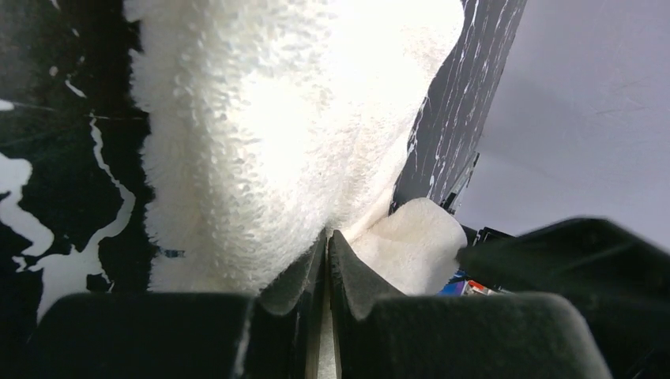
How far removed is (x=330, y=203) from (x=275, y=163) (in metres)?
0.047

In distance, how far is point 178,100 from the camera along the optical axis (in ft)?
0.203

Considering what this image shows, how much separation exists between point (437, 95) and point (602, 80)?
524mm

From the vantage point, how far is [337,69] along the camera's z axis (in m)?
0.083

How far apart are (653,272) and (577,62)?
60.3cm

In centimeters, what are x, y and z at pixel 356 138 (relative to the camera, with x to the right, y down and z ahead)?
(1.0, -1.9, 12.3)

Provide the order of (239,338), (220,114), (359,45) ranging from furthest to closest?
(359,45), (220,114), (239,338)

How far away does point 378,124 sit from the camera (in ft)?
0.428

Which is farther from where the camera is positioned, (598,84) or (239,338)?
(598,84)

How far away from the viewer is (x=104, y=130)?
0.061 m

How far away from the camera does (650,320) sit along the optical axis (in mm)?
128

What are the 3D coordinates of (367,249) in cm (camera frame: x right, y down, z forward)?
(1.9, 2.8, 16.9)

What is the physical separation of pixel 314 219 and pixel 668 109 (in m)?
0.748

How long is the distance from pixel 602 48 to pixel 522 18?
0.456ft

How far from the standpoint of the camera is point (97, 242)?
68 mm

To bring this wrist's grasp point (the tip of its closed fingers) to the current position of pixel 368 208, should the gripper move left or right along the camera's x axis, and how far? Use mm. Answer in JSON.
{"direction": "right", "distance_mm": 21}

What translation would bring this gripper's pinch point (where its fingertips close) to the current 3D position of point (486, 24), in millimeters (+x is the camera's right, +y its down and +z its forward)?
(159, -187, 188)

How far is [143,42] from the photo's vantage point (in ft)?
0.199

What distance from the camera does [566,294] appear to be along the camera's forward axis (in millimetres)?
139

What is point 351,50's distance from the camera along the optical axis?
3.41 inches

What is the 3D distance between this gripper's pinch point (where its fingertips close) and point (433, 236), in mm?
57

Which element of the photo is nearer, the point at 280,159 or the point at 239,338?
the point at 239,338

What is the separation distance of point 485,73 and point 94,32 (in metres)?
0.492

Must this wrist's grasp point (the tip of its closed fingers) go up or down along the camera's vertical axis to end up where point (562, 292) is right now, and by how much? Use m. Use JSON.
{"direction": "down", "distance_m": 0.023}

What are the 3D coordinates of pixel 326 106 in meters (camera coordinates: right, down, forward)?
(-0.001, -0.022, 0.087)

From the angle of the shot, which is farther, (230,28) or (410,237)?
(410,237)

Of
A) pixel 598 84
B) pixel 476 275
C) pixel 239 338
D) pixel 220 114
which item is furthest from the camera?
pixel 598 84
